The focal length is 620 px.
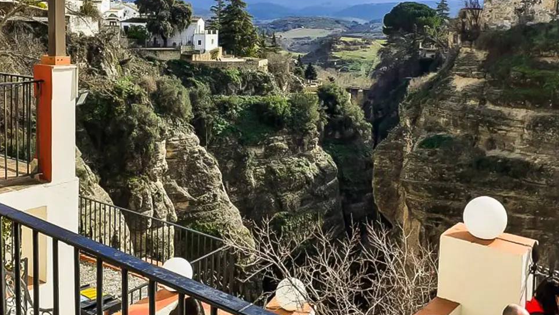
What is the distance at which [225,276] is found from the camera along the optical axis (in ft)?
32.0

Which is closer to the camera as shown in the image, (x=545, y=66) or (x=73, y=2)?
(x=545, y=66)

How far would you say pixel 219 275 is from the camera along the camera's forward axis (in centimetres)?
986

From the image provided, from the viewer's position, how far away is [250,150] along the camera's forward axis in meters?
37.9

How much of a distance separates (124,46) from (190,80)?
6.01 m

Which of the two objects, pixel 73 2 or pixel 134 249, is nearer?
pixel 134 249

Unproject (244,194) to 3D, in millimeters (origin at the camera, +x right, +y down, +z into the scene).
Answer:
(-2088, 2208, 37390)

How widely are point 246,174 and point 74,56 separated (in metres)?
15.0

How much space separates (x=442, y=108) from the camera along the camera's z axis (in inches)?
1019

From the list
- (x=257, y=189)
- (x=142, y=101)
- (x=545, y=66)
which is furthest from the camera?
(x=257, y=189)

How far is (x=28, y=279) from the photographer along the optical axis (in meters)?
8.04

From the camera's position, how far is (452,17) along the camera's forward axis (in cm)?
3243

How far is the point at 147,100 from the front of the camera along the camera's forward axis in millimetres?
28959

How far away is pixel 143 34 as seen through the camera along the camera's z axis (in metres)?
44.7

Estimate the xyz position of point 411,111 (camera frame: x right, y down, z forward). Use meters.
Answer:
(6.14, -2.16, 28.76)

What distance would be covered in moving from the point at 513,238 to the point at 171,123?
27191 mm

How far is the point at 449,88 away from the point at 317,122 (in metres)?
17.7

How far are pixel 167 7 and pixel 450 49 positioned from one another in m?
24.6

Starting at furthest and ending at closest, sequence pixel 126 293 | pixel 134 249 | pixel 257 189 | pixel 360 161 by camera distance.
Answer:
1. pixel 360 161
2. pixel 257 189
3. pixel 134 249
4. pixel 126 293

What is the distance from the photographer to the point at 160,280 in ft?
6.32

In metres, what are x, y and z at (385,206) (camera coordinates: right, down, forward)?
(5.19, 2.38, 30.38)

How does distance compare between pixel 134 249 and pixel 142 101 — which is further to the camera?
pixel 142 101

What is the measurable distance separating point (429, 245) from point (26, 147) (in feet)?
55.7
